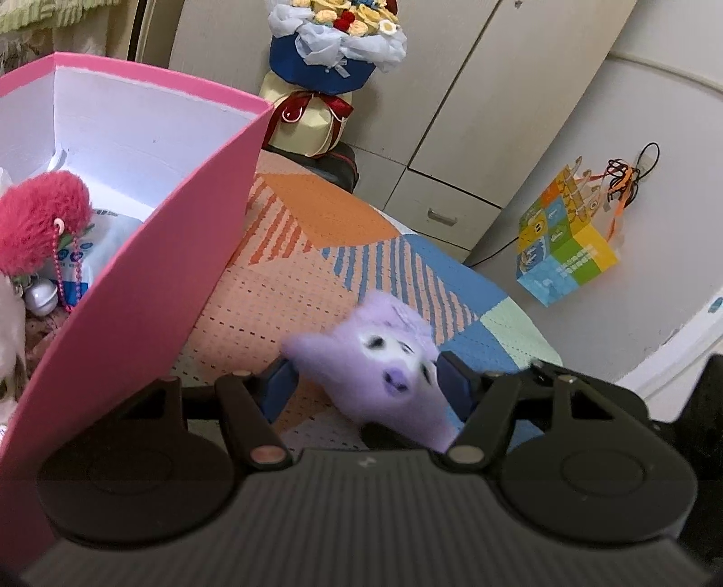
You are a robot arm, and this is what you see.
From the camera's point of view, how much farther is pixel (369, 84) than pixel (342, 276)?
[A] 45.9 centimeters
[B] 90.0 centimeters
[A] 45.9 centimeters
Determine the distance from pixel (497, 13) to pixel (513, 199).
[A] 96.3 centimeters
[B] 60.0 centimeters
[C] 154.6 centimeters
[B] 60.0 centimeters
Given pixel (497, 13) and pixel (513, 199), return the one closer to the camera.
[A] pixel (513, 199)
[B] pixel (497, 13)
[B] pixel (497, 13)
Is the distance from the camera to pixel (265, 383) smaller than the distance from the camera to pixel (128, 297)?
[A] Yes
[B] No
[B] No
